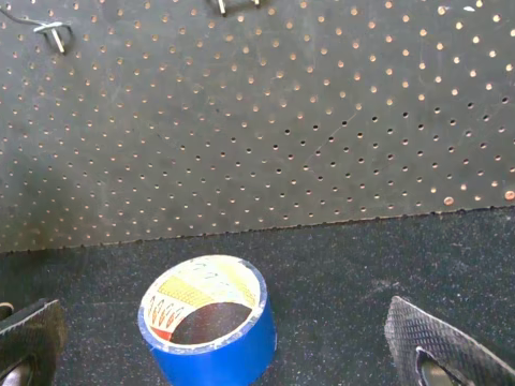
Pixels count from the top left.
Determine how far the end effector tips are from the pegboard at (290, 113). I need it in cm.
25.1

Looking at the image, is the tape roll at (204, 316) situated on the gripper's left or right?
left

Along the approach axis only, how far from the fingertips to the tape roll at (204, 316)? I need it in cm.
13.3

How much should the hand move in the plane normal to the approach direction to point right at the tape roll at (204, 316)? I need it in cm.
2.0 to the left; 15.0 down

